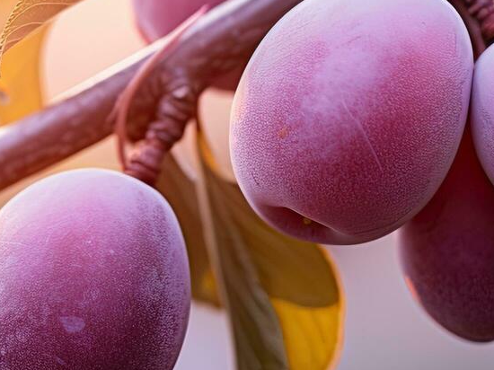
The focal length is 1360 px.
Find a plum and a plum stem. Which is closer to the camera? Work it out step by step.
Plum: pixel (72, 306), depth ≈ 23.2 cm
Plum stem: pixel (163, 118), depth ≈ 26.3 cm
Comparison: 23.2 < 26.3
Closer: plum
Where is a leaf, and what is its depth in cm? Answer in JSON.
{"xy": [270, 326], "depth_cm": 28.6}
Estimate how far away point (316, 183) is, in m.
0.224
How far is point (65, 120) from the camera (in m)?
0.266
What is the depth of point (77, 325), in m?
0.231
